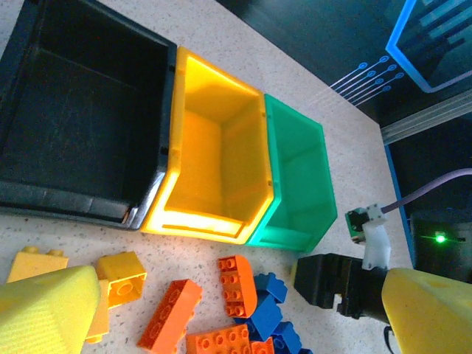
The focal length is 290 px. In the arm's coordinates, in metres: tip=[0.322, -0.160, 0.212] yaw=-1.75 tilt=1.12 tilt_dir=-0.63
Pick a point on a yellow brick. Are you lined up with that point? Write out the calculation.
Yellow brick: pixel (122, 273)
Going straight down, the gripper lands at: (77, 303)
Gap right in the image ≈ 0.021 m
Gap up in the image ≈ 0.022 m
Image right, in the arm's axes = (cos(yaw), sin(yaw)) = (cos(-1.75), sin(-1.75)) = (-0.178, -0.984)
Image up, in the arm's axes = (-sin(yaw), cos(yaw)) = (0.984, -0.178)
Move = gap right × image right + gap up × image up = 0.021 × (-0.178, -0.984) + 0.022 × (0.984, -0.178) = (0.018, -0.025) m
Target = tip + move = (0.322, -0.160) + (0.018, -0.025) = (0.340, -0.185) m
Distance to move = √(0.018² + (-0.025)²) = 0.031 m
Lined up (within 0.02 m)? 0.031 ≥ 0.02, so no
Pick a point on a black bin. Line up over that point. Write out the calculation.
Black bin: pixel (81, 111)
Going straight down, the gripper lands at: (77, 303)
Gap right in the image ≈ -0.039 m
Gap up in the image ≈ 0.171 m
Image right, in the arm's axes = (cos(yaw), sin(yaw)) = (cos(-1.75), sin(-1.75)) = (-0.178, -0.984)
Image up, in the arm's axes = (-sin(yaw), cos(yaw)) = (0.984, -0.178)
Move = gap right × image right + gap up × image up = -0.039 × (-0.178, -0.984) + 0.171 × (0.984, -0.178) = (0.175, 0.008) m
Target = tip + move = (0.322, -0.160) + (0.175, 0.008) = (0.497, -0.152) m
Distance to move = √(0.175² + 0.008²) = 0.175 m
Lined up before moving (within 0.02 m)? 0.175 ≥ 0.02, so no
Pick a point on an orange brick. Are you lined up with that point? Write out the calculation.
Orange brick: pixel (236, 284)
Going straight down, the gripper lands at: (77, 303)
Gap right in the image ≈ 0.144 m
Gap up in the image ≈ 0.024 m
Image right, in the arm's axes = (cos(yaw), sin(yaw)) = (cos(-1.75), sin(-1.75)) = (-0.178, -0.984)
Image up, in the arm's axes = (-sin(yaw), cos(yaw)) = (0.984, -0.178)
Move = gap right × image right + gap up × image up = 0.144 × (-0.178, -0.984) + 0.024 × (0.984, -0.178) = (-0.002, -0.146) m
Target = tip + move = (0.322, -0.160) + (-0.002, -0.146) = (0.320, -0.306) m
Distance to move = √((-0.002)² + (-0.146)²) = 0.146 m
Lined up (within 0.02 m)? 0.146 ≥ 0.02, so no
